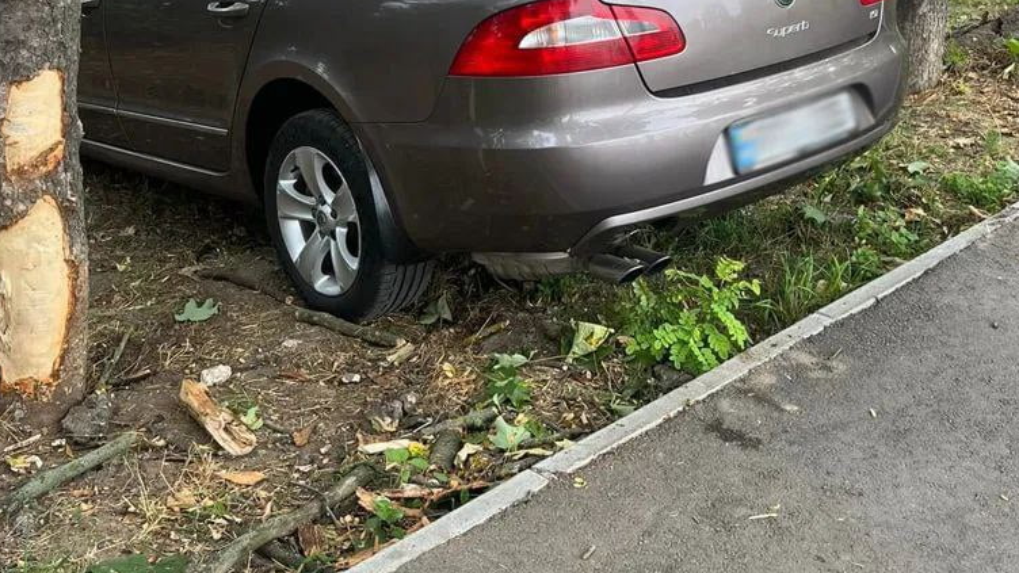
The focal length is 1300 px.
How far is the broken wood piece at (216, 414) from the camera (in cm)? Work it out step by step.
Edges: (180, 385), (250, 454)
Physical size ≈ 27.0 cm
Size in pixels = sqrt((250 - 180)^2 + (454 - 385)^2) = 98 px
Depth = focal length * physical size / size in pixels = 1300 * 27.0 / 98 = 358.2 cm
